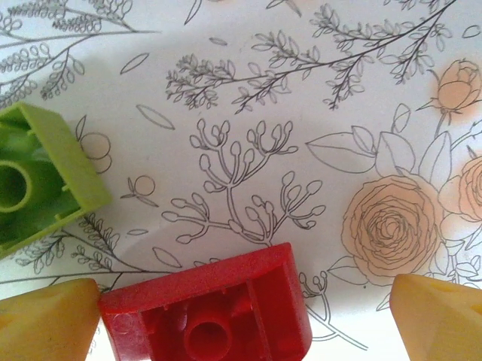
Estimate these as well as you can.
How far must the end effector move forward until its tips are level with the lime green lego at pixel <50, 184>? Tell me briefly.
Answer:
0.2 inches.
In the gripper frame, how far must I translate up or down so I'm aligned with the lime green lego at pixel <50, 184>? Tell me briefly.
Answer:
1.4 inches up.
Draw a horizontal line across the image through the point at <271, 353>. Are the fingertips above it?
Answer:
Yes.
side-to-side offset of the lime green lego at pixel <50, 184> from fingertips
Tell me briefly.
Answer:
About 2.2 inches left, I think.
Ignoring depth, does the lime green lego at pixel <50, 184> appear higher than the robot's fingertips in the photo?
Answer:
Yes.
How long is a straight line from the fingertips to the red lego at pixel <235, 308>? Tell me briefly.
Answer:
Around 0.4 inches, I'd say.
